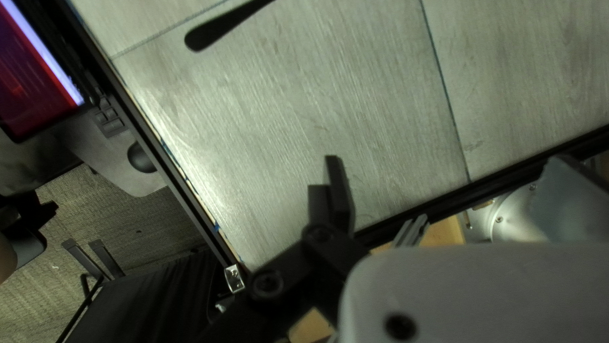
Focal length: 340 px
From where this photo was taken, how far away is the spot at pixel 106,148?
(A) 62.0 centimeters (B) 30.9 centimeters (C) 249.5 centimeters (D) 124.3 centimeters
A
Work out which of the spot at pixel 455,76 and the spot at pixel 308,258 is closer to the camera.
(A) the spot at pixel 455,76 (B) the spot at pixel 308,258
B
Tell me how far into the scene the spot at pixel 428,127 sits, measured from the camera.
(A) 40.1 centimeters (B) 74.7 centimeters
A
Distance of the spot at pixel 446,187 from the lens?
(A) 84.4 centimeters (B) 43.5 centimeters
B
Quick one: the spot at pixel 555,292 or the spot at pixel 577,87, which is farther out from the camera?
(A) the spot at pixel 555,292 (B) the spot at pixel 577,87
B
How far apart are the spot at pixel 428,127 and the spot at pixel 446,187 in real space, point to point?
(A) 8.8 centimeters (B) 4.8 centimeters
A
